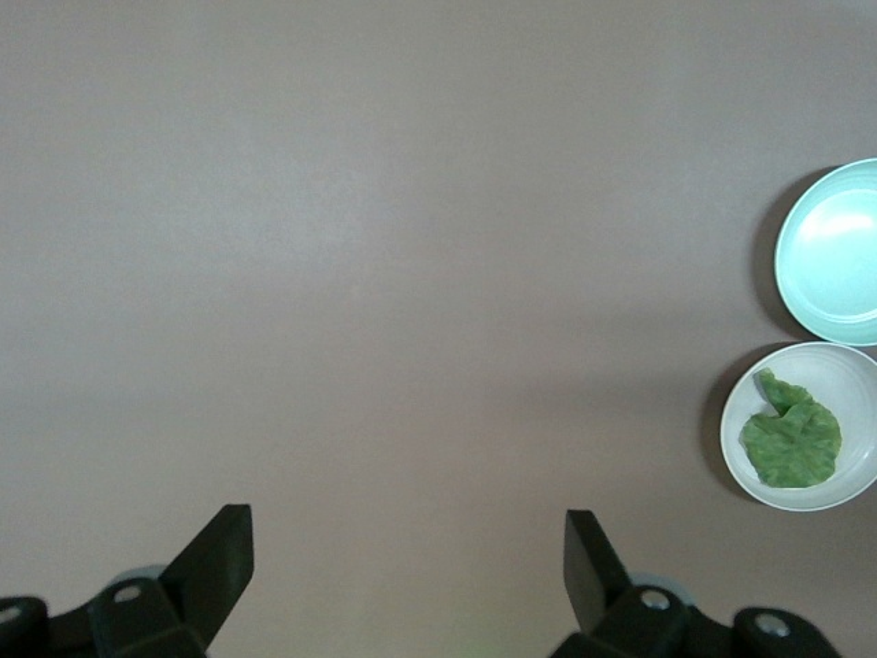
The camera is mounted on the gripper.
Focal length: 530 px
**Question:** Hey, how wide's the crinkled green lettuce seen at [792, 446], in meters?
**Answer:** 0.104

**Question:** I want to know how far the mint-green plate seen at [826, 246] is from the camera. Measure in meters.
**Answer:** 0.576

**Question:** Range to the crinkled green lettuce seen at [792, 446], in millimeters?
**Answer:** 602

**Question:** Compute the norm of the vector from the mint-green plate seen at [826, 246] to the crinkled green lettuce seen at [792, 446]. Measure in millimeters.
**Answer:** 227

